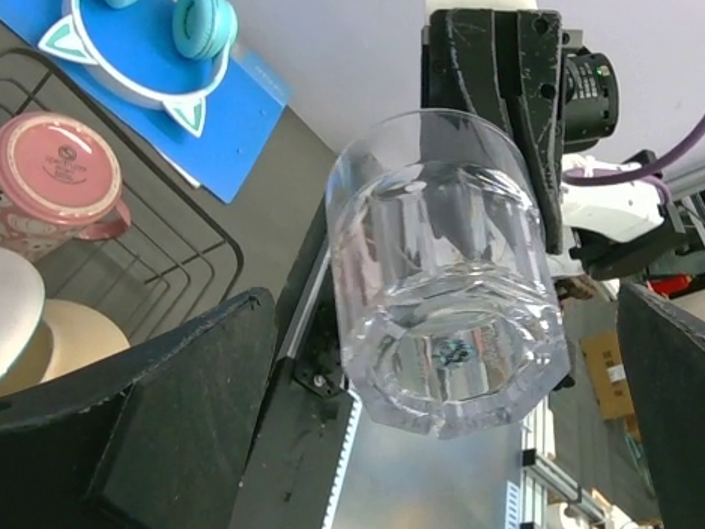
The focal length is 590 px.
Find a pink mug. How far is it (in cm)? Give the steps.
Location: (38, 187)
Edge pixels: (12, 119), (50, 250)
Size in the image = √((50 − 12)² + (250 − 119)²) = 136 px
True size ≈ 9.8 cm
Distance from the camera = focal length × true size ÷ size in the image = 590 × 9.8 ÷ 136 = 42.5 cm
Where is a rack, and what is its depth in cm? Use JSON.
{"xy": [152, 277], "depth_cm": 58.7}
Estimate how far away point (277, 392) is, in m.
0.654
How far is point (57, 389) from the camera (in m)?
0.083
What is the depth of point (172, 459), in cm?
9.6
